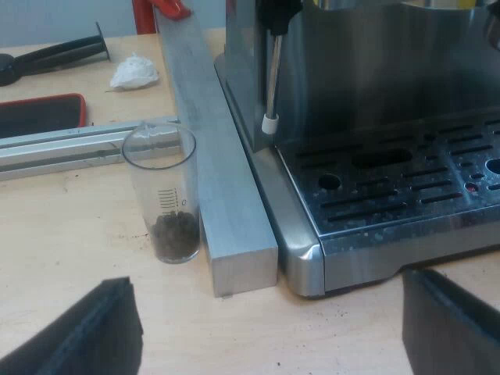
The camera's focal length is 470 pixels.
<question>Please work out how wide the crumpled white tissue is.</question>
<answer>2.0 inches</answer>
<question>distance camera the metal rail</question>
<answer>18.0 inches</answer>
<question>Determine whether the aluminium bar or the black tool handle is closer to the camera.</question>
<answer>the aluminium bar</answer>
<question>From the camera's point of view, is the espresso machine or the crumpled white tissue farther away?</question>
<answer>the crumpled white tissue</answer>
<question>How far is the crumpled white tissue at pixel [134, 72] away from the black tool handle at pixel [55, 56]?</question>
<answer>4.5 inches</answer>
